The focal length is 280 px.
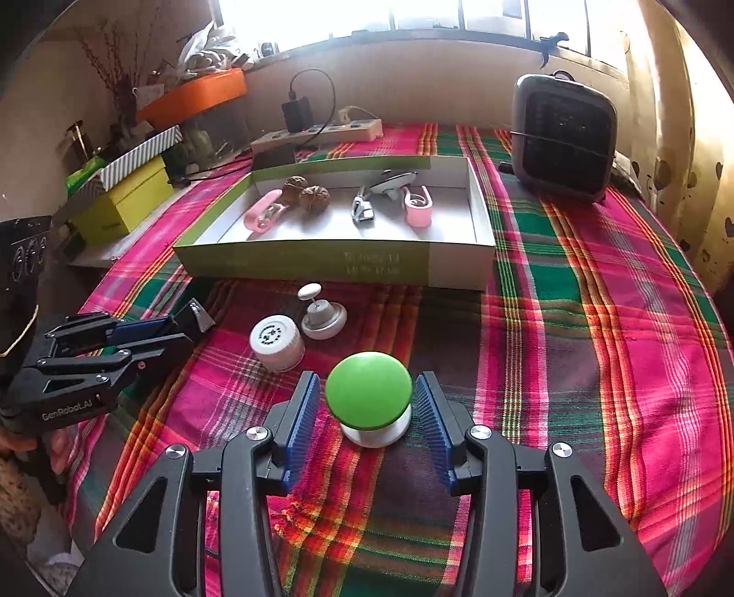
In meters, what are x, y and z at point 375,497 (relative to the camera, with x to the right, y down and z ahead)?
(0.005, 0.080, 0.100)

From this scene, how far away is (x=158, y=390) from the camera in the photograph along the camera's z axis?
0.147 metres

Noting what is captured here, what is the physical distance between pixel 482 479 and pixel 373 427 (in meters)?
0.046

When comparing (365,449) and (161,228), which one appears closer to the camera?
(365,449)

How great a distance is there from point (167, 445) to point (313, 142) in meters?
0.488

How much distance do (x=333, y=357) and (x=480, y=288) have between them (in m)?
0.097

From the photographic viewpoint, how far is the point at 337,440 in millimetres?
120

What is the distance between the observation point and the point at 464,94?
1.380 feet

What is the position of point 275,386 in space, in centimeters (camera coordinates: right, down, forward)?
(-4.8, 4.2, 14.2)

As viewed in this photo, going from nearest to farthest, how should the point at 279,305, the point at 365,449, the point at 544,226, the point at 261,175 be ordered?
the point at 365,449 → the point at 279,305 → the point at 544,226 → the point at 261,175

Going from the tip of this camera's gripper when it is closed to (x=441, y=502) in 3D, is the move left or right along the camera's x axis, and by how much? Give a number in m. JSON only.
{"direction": "right", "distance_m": 0.031}

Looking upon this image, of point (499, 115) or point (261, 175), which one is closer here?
point (261, 175)

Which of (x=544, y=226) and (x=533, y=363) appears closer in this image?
(x=533, y=363)

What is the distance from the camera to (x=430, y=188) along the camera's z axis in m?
0.258

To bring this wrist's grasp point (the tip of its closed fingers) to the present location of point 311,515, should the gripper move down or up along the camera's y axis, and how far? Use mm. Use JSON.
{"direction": "down", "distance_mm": 52}

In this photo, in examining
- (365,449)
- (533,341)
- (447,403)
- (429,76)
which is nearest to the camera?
(447,403)

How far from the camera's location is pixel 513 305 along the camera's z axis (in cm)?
15.6

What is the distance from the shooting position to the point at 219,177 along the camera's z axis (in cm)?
41.4

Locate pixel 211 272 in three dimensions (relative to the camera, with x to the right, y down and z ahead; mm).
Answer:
(-126, -30, 206)

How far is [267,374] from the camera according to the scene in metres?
0.148

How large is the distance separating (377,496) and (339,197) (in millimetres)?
256

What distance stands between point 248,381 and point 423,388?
0.322ft

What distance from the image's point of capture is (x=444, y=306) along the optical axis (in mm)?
162

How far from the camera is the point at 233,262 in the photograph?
0.628 ft

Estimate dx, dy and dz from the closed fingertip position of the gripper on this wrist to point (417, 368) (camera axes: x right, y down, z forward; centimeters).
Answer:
(2.5, -0.6, 1.0)

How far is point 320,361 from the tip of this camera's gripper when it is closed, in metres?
0.034

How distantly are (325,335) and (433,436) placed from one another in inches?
3.20
